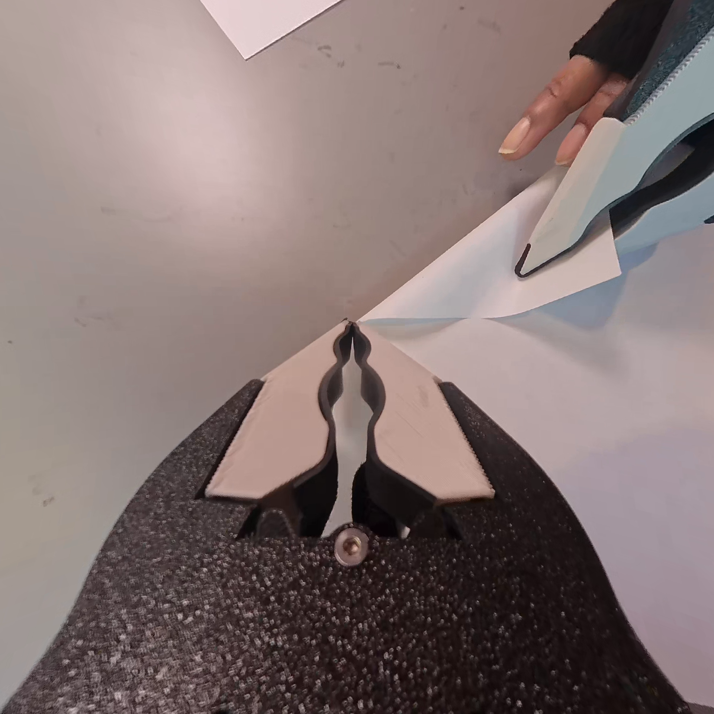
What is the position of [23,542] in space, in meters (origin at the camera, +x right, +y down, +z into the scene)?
(-0.158, 0.088, 0.142)

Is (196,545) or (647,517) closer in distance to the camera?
(196,545)

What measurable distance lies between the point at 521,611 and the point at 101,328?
195 millimetres

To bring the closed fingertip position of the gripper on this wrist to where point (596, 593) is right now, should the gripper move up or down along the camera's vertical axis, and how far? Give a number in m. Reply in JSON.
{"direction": "down", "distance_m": 0.054}

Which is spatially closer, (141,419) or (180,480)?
(180,480)

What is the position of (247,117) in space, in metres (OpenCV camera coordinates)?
(-0.060, -0.131, 0.164)

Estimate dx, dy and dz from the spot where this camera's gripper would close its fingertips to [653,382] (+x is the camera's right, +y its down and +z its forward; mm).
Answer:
(159, 28, 8)

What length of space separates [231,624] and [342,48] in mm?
248

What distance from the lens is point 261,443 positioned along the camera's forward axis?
75mm

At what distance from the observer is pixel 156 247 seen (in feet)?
0.515

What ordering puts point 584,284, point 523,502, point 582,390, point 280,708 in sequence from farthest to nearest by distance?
1. point 582,390
2. point 584,284
3. point 523,502
4. point 280,708

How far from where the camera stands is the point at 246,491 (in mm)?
65

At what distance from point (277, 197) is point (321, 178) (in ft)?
0.085

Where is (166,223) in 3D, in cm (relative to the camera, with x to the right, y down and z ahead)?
(-10.0, -7.0, 15.8)

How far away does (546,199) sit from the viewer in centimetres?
16.4

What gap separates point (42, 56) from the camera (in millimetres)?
162

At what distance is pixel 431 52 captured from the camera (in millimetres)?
172

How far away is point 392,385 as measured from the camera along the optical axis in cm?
9.5

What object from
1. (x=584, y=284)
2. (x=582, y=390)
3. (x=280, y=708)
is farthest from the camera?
(x=582, y=390)

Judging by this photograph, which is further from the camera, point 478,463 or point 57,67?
point 57,67

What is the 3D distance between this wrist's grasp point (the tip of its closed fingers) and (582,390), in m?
0.124

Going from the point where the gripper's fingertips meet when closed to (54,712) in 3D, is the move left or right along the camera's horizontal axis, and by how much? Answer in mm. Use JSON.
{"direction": "left", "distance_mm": 38}

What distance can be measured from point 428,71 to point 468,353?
0.532 ft

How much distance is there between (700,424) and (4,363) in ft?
1.180

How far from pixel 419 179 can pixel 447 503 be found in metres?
0.166

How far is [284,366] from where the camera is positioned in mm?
104

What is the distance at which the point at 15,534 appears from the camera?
0.142m
